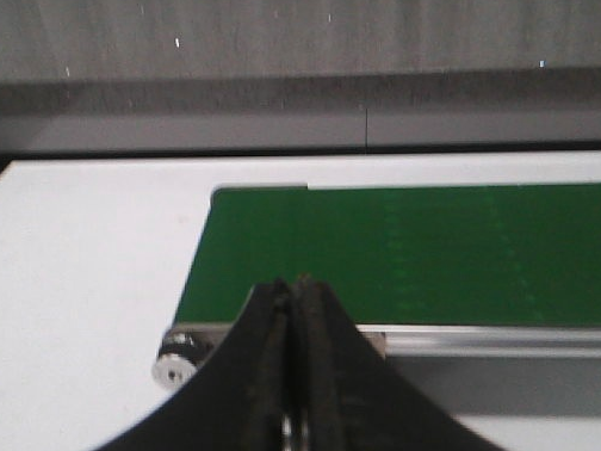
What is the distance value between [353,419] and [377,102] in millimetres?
569

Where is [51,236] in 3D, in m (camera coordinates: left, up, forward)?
(0.235, -0.010, 0.554)

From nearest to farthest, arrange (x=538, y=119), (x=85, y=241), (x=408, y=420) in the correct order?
1. (x=408, y=420)
2. (x=85, y=241)
3. (x=538, y=119)

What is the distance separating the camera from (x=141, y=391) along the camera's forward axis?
40.2 centimetres

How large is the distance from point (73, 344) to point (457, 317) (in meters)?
0.28

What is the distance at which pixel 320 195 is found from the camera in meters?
0.46

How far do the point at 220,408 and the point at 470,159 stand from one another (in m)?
0.59

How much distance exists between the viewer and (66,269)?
512 millimetres

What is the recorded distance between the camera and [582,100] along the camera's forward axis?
1.972 feet

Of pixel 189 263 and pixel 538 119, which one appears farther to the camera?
pixel 538 119

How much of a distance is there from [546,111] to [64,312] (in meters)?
0.51

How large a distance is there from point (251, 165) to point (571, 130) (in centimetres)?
34.7

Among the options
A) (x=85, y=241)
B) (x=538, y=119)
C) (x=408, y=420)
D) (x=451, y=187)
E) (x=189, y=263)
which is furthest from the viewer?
(x=538, y=119)

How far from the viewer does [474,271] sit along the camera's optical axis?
378mm

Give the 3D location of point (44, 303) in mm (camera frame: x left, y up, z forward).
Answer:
(207, -63, 477)

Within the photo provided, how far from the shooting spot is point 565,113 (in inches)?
24.30

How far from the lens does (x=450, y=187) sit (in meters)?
0.46

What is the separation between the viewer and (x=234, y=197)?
46.4cm

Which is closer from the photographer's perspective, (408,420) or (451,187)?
(408,420)

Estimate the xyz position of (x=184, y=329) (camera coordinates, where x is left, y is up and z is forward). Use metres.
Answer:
(0.068, -0.061, 0.346)

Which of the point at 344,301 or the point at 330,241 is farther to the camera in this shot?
the point at 330,241

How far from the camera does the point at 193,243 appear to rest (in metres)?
0.54

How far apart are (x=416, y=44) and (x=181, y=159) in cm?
29.6
